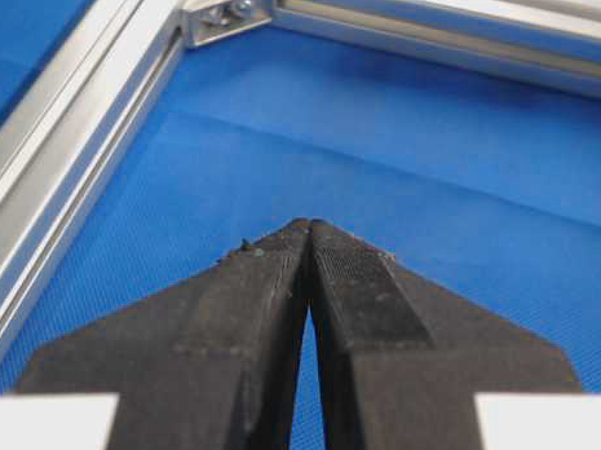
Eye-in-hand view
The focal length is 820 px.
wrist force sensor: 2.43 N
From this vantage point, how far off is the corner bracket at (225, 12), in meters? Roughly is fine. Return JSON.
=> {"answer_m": 0.32}
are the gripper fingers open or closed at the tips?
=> They look closed, with the tips together.
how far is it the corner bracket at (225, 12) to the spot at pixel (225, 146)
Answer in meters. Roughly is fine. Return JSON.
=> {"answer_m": 0.06}
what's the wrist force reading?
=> The wrist force sensor reads 2.43 N.
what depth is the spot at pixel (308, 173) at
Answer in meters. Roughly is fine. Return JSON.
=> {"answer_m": 0.29}
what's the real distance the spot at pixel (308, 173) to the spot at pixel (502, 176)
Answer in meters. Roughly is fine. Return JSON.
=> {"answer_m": 0.07}
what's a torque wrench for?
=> It tightens a bolt or nut to a set torque.
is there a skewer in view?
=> No, I don't see a skewer.
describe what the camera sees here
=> Two dark gripper fingers point out over a blue fabric-like surface, with silver metal rails meeting at a bracket in the top left.
